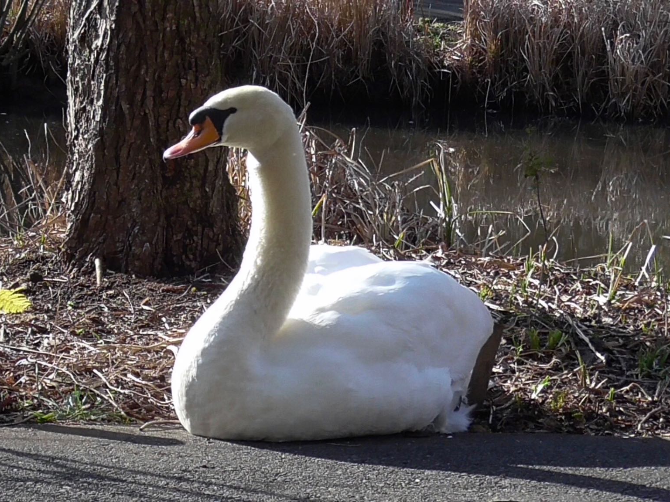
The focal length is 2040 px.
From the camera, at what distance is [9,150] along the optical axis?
71.4ft

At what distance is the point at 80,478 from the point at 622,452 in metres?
1.93

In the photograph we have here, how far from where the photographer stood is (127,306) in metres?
10.1

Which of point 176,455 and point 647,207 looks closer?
point 176,455

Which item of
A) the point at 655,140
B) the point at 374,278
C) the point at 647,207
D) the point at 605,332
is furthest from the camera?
the point at 655,140

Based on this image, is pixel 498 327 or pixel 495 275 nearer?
pixel 498 327

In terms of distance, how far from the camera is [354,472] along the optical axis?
6312mm

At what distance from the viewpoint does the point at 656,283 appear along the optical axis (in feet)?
36.9

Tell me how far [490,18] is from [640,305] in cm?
1754

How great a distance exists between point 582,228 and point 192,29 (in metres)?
7.92

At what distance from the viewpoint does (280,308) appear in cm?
709

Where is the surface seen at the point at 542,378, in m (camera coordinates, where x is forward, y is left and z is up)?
(8.67, -0.88, -0.54)

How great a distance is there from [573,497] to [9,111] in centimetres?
2061

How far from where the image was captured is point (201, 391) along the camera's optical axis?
6.72 meters

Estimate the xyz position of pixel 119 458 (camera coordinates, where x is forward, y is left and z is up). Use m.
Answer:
(6.44, 0.68, -0.65)

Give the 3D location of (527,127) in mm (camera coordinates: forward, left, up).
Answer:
(26962, -2540, 1640)

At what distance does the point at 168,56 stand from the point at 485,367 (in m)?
3.08

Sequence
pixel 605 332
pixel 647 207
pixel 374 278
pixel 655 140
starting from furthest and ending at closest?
pixel 655 140, pixel 647 207, pixel 605 332, pixel 374 278

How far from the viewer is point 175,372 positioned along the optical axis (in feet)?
22.8

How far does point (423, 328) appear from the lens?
24.4ft

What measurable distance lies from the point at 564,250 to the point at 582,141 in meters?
9.35

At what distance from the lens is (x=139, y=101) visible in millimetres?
10275

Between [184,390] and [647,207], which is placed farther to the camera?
[647,207]
